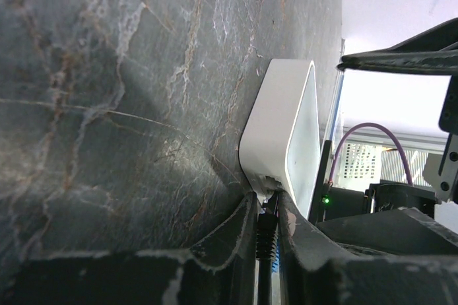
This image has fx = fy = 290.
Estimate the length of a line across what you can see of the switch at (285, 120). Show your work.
True size ≈ 6.9 cm
Edge pixels: (272, 190), (297, 59)
Size in the image = √((297 - 272)² + (190 - 59)²) = 133 px
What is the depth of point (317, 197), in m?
0.400
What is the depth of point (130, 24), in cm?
6.3
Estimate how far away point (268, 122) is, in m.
0.132
